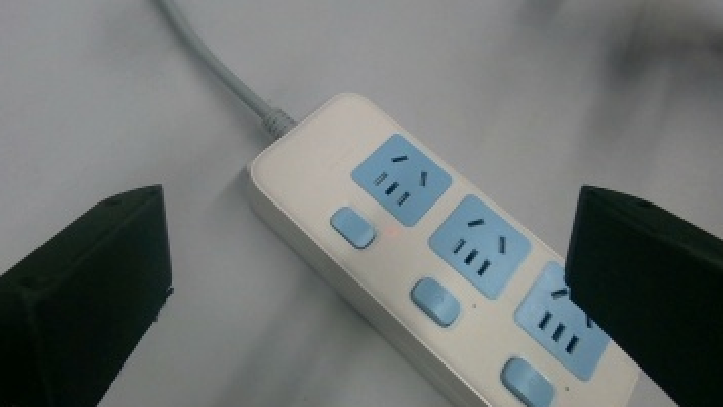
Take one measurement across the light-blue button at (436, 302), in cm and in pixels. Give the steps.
Real size ≈ 1.9 cm
Edge pixels: (417, 283), (454, 320)
Size in pixels = √((454 − 417)² + (320 − 283)²) = 52 px
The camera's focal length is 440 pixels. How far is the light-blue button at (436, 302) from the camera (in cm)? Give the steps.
Depth = focal length × real size ÷ size in pixels = 440 × 1.9 ÷ 52 = 16.1 cm
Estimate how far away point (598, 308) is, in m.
0.084
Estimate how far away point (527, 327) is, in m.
0.166
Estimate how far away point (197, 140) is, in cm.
21.8
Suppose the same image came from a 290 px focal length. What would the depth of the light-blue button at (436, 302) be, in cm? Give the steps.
Depth = focal length × real size ÷ size in pixels = 290 × 1.9 ÷ 52 = 10.6 cm
